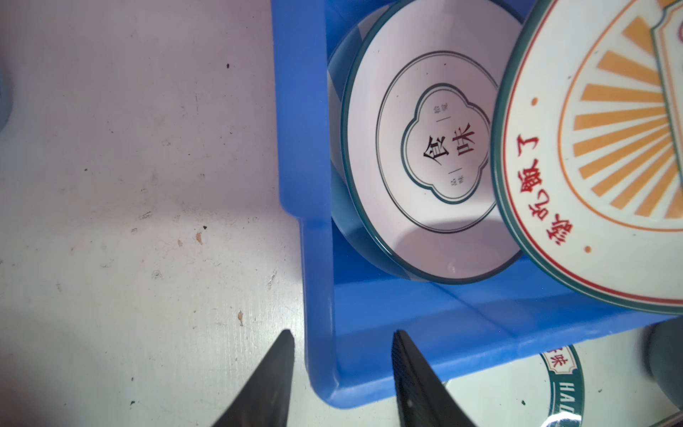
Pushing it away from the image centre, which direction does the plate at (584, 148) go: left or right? right
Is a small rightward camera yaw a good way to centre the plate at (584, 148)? yes
